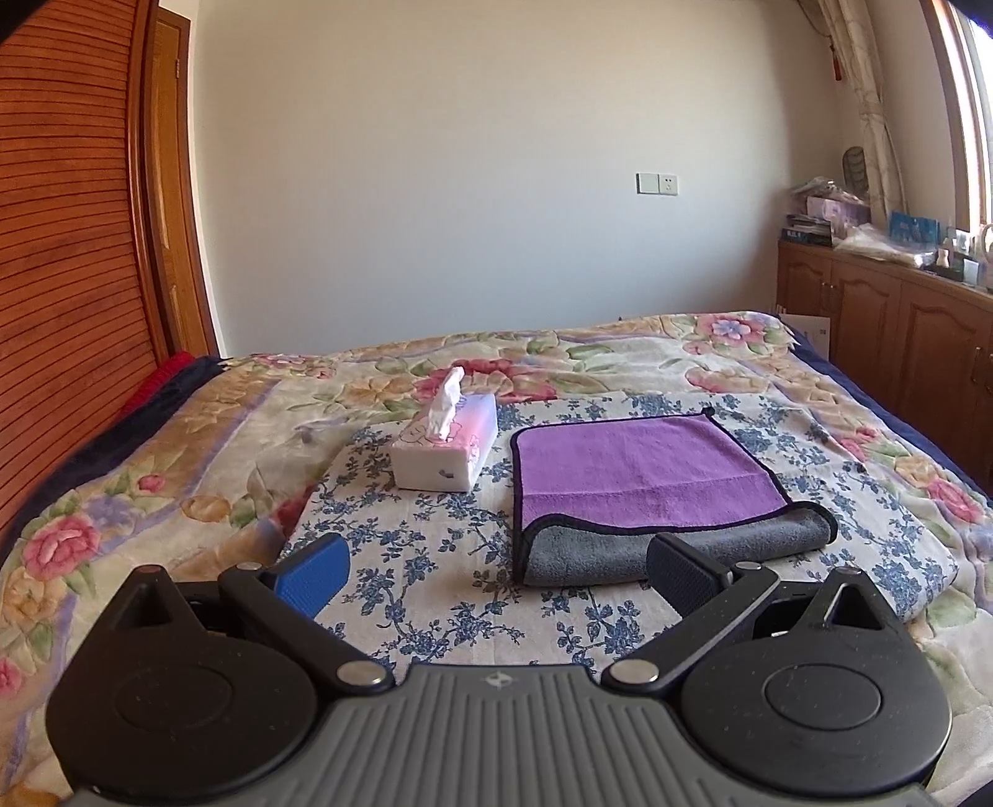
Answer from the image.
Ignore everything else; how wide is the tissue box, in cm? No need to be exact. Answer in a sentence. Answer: The width of the tissue box is 10 cm.
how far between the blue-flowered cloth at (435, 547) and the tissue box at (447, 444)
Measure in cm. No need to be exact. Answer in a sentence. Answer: A string stretched from the blue-flowered cloth to the tissue box would measure 12 cm.
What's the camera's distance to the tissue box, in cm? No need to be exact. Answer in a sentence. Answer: Seen from the camera, the tissue box lies at a depth of 48 cm.
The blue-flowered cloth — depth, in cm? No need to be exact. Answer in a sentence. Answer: Relative to the camera, the blue-flowered cloth sits at a depth of 41 cm.
